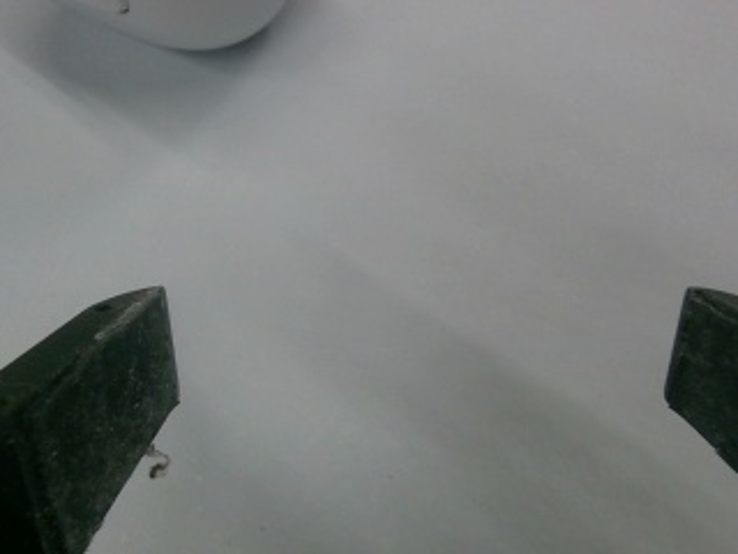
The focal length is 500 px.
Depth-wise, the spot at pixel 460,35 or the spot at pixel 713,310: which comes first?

spot at pixel 713,310

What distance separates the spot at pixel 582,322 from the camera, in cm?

14.2

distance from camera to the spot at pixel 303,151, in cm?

17.6

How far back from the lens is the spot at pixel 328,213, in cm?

16.5

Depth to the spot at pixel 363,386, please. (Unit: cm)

14.2

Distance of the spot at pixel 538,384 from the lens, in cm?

13.7

